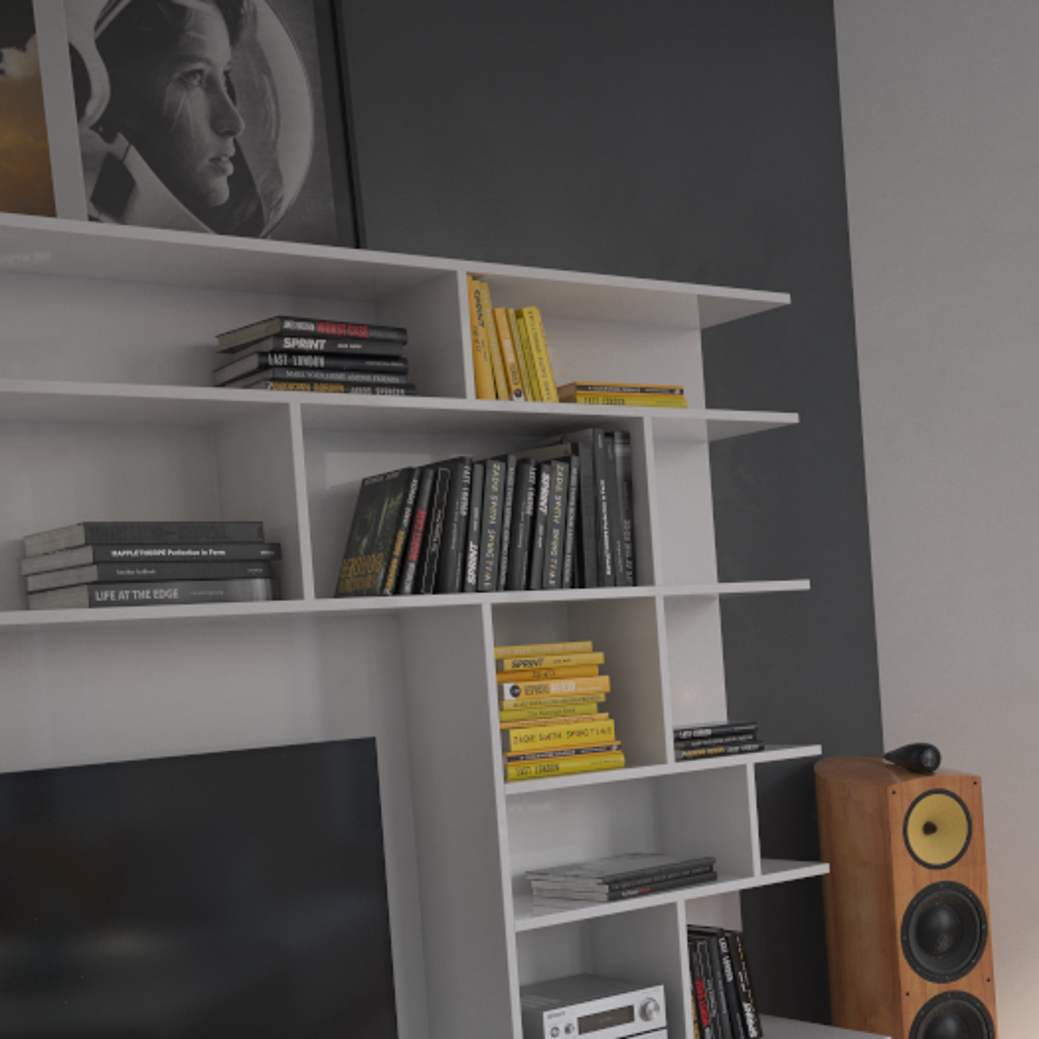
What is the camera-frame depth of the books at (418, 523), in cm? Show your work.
Edges: (430, 466), (403, 595)
True size across the line of sight ≈ 24.1 cm
Size in pixels = √((430 - 403)² + (595 - 466)²) = 132 px
Focal length ≈ 1750 px
Distance = focal length × true size / size in pixels = 1750 × 24.1 / 132 = 319.5 cm
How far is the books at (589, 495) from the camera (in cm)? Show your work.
Edges: (584, 430), (584, 587)
True size across the line of sight ≈ 31.4 cm
Size in pixels = 587 - 430 = 157 px
Distance = focal length × true size / size in pixels = 1750 × 31.4 / 157 = 350.0 cm
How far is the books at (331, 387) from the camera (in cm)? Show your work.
Edges: (252, 383), (415, 390)
True size across the line of sight ≈ 29.1 cm
Size in pixels = √((415 - 252)² + (390 - 383)²) = 163 px
Distance = focal length × true size / size in pixels = 1750 × 29.1 / 163 = 312.4 cm
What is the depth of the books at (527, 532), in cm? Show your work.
Edges: (532, 459), (524, 590)
True size across the line of sight ≈ 25.1 cm
Size in pixels = √((532 - 524)² + (590 - 459)²) = 131 px
Distance = focal length × true size / size in pixels = 1750 × 25.1 / 131 = 335.3 cm
